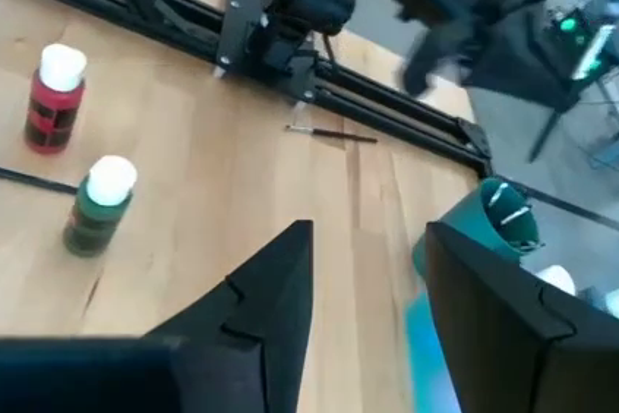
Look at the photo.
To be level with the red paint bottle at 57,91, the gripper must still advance 9in.
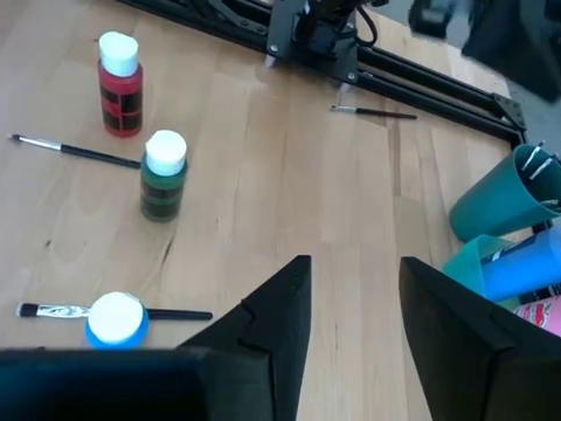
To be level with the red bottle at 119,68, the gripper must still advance 9in.
